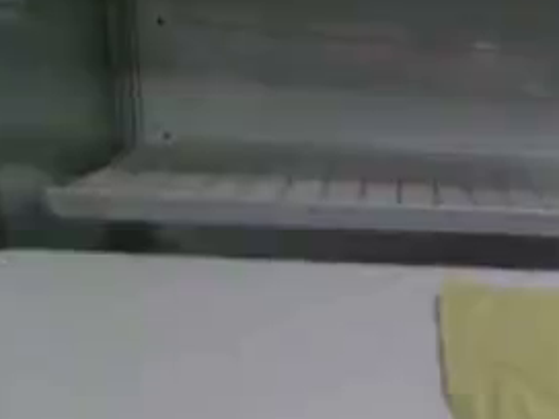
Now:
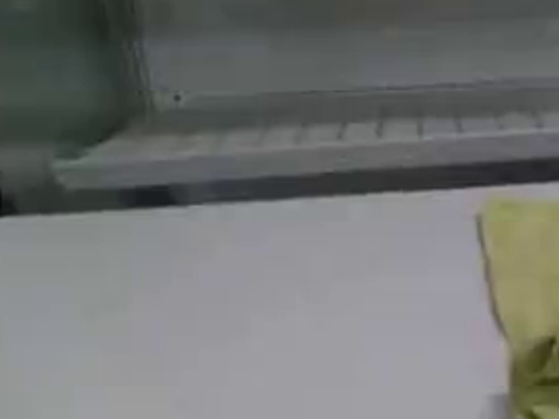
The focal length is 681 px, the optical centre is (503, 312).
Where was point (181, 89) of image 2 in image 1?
[172, 128]
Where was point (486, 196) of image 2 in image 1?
[447, 277]
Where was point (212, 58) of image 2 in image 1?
[207, 103]
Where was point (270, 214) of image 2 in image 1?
[262, 273]
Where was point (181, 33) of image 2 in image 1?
[181, 78]
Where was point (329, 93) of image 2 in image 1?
[315, 148]
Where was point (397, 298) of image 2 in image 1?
[374, 365]
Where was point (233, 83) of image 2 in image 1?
[224, 128]
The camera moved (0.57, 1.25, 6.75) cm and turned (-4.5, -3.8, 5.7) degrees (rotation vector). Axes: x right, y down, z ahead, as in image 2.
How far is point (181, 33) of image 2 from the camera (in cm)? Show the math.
In image 1: (181, 78)
Lens distortion: small
Corrected for the turn = (181, 78) rotated by (4.5, 3.8, -5.7) degrees = (202, 56)
Disparity in y = 56 - 33 = 23 px
Pixels from centre = 56 - 312 = -256 px
Depth = (focal length * move down - pixels from centre * move ahead) / disparity = (681 * 1.25 - (-256) * 6.75) / 23 = (851.25 - (-1728)) / 23 = 2579.25 / 23 = 112.1 cm
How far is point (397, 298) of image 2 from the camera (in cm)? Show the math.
In image 1: (374, 365)
Lens distortion: small
Corrected for the turn = (374, 365) rotated by (4.5, 3.8, -5.7) degrees = (424, 321)
Disparity in x = 424 - 397 = 27 px
Pixels from centre = 424 - 503 = -79 px
Depth = (focal length * move right - pixels from centre * move ahead) / disparity = (681 * 0.57 - (-79) * 6.75) / 27 = (388.17 - (-533.25)) / 27 = 921.42 / 27 = 34.1 cm
